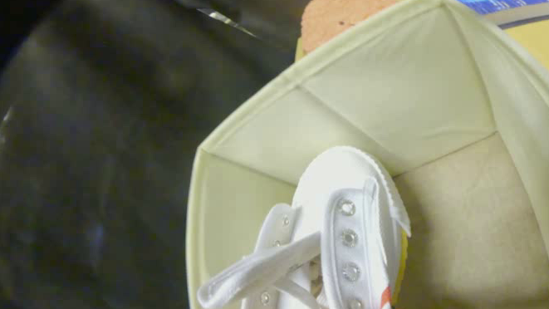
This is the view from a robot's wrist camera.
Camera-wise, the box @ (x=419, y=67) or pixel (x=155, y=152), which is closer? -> the box @ (x=419, y=67)
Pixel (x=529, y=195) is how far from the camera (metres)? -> 0.134 metres
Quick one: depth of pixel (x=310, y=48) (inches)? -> 14.3 inches
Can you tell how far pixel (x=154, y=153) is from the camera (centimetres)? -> 40.8 centimetres
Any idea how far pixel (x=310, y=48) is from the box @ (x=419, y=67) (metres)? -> 0.261 metres
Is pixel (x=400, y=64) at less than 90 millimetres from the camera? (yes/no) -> no
